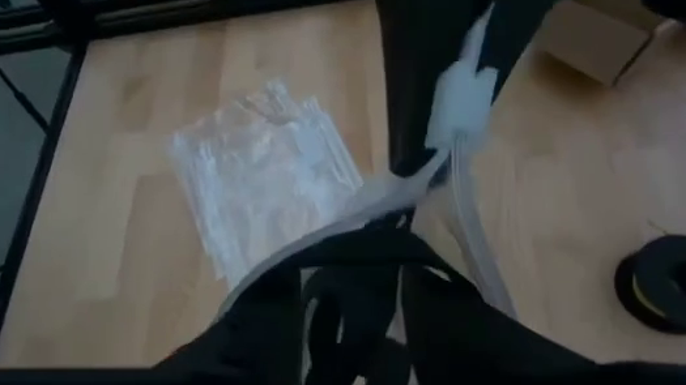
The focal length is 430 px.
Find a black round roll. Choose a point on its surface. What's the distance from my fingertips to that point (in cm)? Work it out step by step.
Where the fingertips would meet: pixel (347, 276), depth ~ 10.9 cm
Black round roll: pixel (667, 287), depth ~ 29.9 cm
Forward = object depth - fingertip depth = 29.9 - 10.9 = 19.0 cm
Right of the fingertips ~ 24.7 cm
Down from the fingertips ~ 4.1 cm
Distance = sqrt(forward**2 + right**2 + down**2) = sqrt(19.0**2 + 24.7**2 + 4.1**2) = 31.4 cm
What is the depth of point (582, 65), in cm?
38.2
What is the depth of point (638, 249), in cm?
34.4
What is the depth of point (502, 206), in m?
0.380
